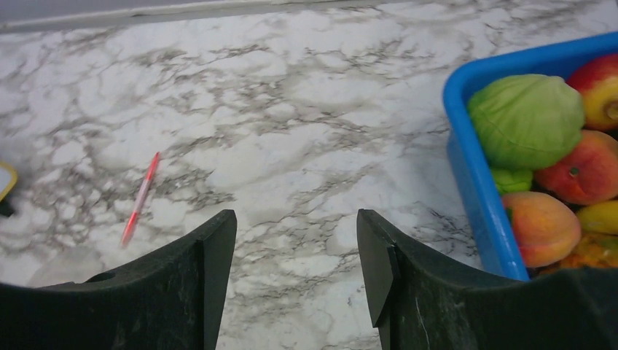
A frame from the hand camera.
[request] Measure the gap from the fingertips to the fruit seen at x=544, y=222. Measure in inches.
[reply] 9.8 in
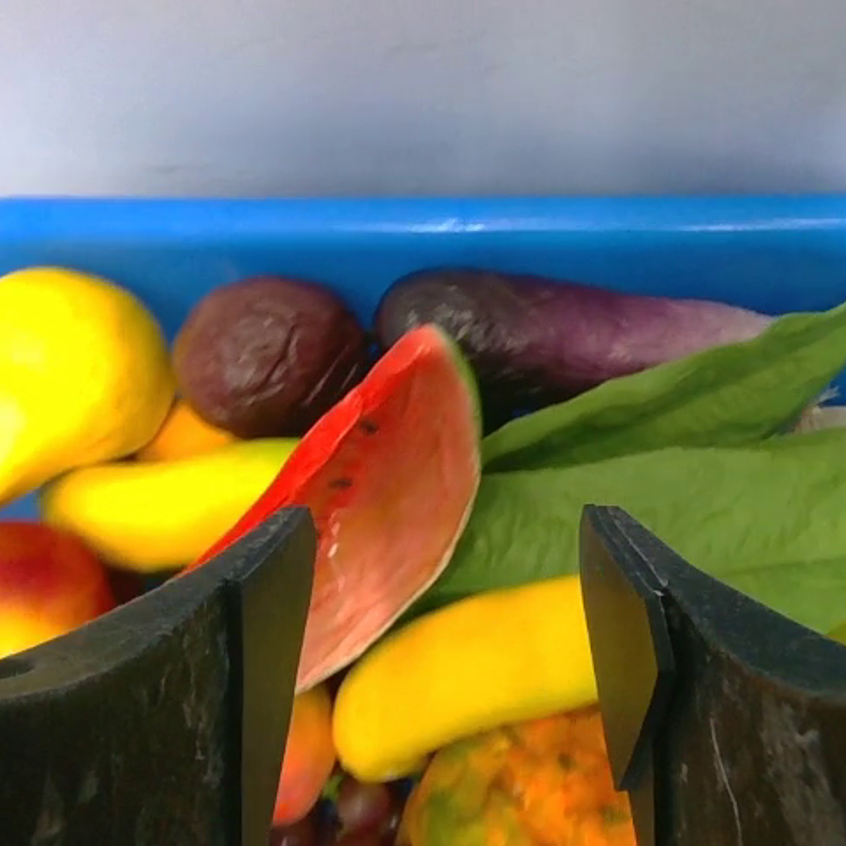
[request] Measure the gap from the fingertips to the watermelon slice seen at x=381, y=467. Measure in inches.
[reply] 1.6 in
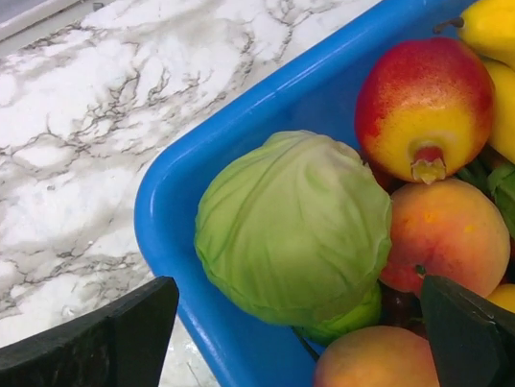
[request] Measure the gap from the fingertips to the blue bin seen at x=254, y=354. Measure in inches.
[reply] 3.0 in
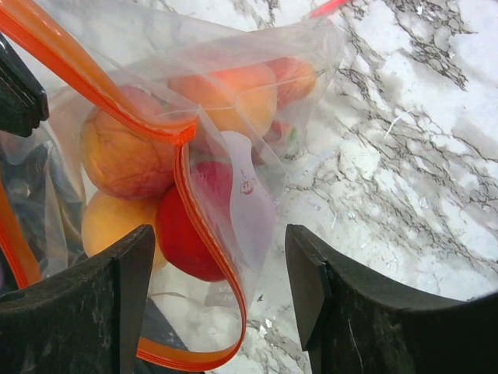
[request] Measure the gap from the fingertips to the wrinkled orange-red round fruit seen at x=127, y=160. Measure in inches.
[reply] 2.7 in
